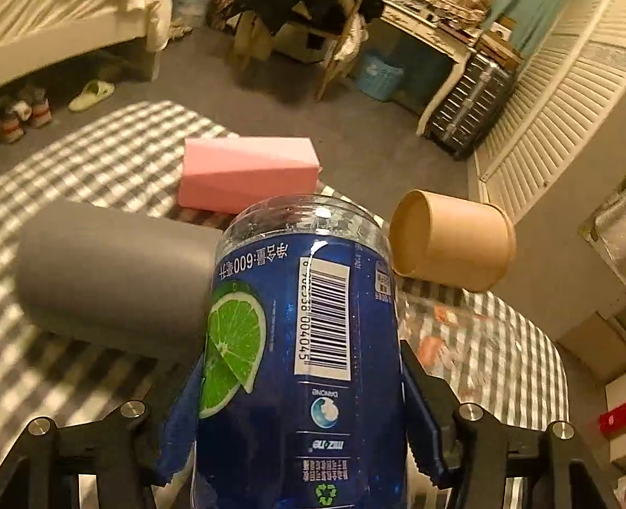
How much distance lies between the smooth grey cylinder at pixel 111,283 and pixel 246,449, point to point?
Close to 8.6 cm.
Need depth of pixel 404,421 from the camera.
Estimated at 8.9 cm.
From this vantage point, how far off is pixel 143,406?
It's about 7.1 cm away.
